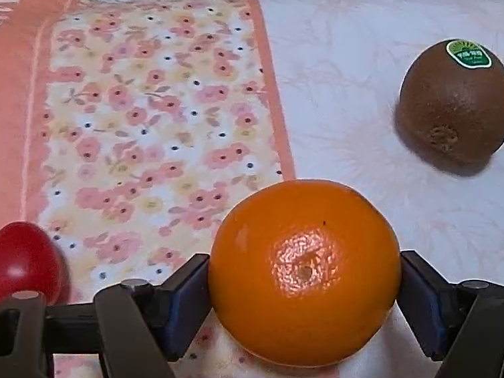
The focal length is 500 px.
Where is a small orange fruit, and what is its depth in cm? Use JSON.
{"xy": [305, 262], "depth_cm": 12.7}
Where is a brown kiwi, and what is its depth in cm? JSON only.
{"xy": [454, 109], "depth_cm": 20.1}
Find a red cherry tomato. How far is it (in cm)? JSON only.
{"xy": [23, 256], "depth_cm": 15.2}
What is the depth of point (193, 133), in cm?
21.3
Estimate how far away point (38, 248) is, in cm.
15.8
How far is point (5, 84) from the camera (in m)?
0.204
